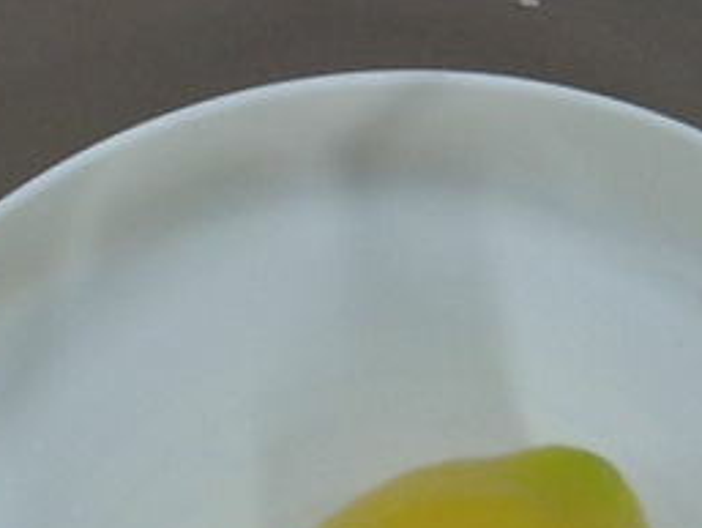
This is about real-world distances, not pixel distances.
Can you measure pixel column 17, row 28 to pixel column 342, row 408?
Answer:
73 mm
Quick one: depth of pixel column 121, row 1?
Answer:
183 mm
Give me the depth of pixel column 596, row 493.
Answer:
169 mm
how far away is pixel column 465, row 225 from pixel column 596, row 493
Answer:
40 mm
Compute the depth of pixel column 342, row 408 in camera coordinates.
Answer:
185 mm
